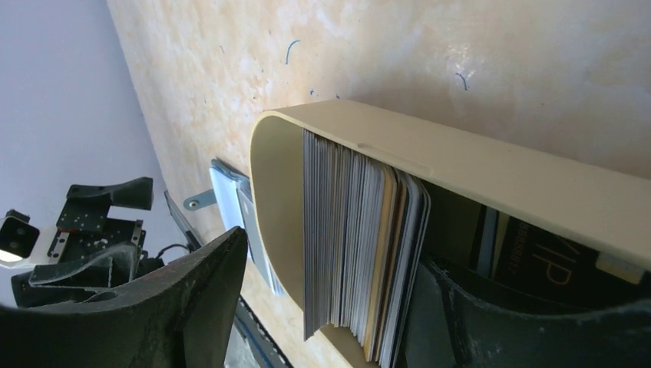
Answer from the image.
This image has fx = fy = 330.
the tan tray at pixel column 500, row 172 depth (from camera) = 7.9 centimeters.
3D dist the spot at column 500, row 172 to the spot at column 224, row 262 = 8.7 centimeters.
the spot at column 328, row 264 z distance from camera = 13.1 centimeters.
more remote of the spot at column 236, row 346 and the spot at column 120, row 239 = The spot at column 236, row 346.
